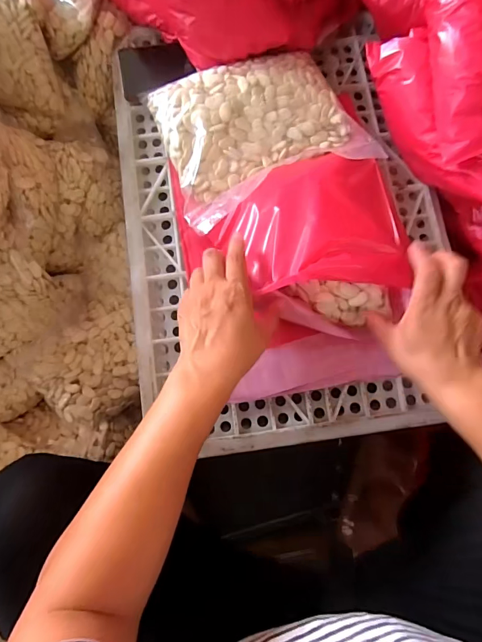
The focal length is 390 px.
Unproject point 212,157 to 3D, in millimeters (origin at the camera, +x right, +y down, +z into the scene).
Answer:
(-34, -200, 480)

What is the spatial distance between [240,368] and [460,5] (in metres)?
0.420

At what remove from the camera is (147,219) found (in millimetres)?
502

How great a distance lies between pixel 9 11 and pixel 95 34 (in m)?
0.103

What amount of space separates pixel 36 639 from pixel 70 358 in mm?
356

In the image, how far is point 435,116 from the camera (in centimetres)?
42.9

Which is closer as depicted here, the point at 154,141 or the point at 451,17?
the point at 451,17

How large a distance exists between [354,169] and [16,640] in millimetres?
530

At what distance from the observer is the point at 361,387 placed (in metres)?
0.468

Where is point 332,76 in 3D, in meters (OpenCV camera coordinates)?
(0.125, -0.335, 0.537)

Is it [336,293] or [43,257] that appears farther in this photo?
[43,257]

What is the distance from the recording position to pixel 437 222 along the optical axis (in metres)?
0.508

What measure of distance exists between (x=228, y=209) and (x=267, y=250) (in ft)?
0.273

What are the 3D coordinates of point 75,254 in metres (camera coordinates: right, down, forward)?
(-0.253, -0.102, 0.600)

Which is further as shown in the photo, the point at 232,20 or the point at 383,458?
the point at 383,458

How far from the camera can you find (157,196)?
0.511 meters

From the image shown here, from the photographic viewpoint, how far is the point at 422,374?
1.267ft

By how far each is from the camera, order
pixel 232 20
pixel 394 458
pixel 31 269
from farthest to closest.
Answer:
pixel 394 458, pixel 31 269, pixel 232 20

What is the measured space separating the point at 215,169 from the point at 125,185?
0.124 metres

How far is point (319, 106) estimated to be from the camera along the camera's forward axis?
49.3 centimetres

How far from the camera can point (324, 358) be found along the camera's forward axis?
0.465 m

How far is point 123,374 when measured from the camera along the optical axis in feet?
1.908

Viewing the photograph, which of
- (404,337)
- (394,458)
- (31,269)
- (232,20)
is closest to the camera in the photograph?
(404,337)
